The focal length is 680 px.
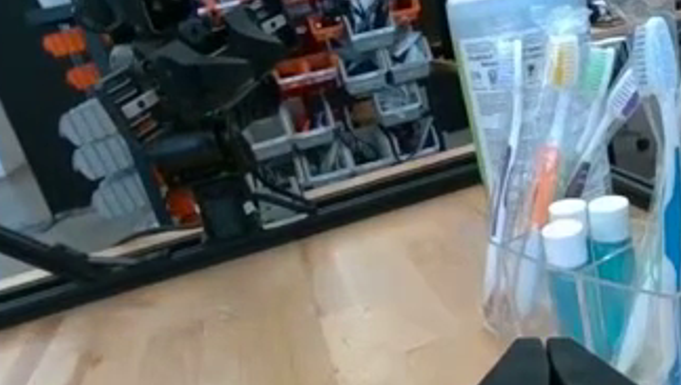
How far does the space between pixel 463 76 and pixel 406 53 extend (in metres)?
1.86

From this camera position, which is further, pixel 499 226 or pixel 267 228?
pixel 267 228

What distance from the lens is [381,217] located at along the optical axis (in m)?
0.76

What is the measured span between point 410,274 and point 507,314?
0.16m

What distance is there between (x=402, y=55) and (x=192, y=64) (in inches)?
72.86

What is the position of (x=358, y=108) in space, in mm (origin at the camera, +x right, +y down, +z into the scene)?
(74, -290, 2449)

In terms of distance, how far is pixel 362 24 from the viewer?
2350 mm

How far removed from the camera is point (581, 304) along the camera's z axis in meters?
0.35

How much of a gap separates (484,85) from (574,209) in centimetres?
16.9

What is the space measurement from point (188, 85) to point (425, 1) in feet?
6.39

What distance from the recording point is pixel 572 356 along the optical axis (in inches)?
3.58

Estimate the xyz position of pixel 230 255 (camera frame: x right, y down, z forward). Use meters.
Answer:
(-0.112, 0.068, 0.753)

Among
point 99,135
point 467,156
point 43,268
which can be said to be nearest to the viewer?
point 43,268

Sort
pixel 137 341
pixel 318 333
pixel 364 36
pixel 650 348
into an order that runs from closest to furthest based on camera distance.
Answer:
pixel 650 348
pixel 318 333
pixel 137 341
pixel 364 36

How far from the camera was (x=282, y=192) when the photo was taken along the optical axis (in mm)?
789

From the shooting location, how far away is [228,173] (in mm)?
743

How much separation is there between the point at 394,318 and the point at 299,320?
3.48 inches

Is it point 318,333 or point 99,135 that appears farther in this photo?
point 99,135

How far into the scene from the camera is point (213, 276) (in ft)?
2.38

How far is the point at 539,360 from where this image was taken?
90 millimetres

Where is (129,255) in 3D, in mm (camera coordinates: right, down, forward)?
(-221, 70, 788)

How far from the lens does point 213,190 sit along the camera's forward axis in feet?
2.46

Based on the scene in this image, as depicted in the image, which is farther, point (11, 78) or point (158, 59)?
point (11, 78)
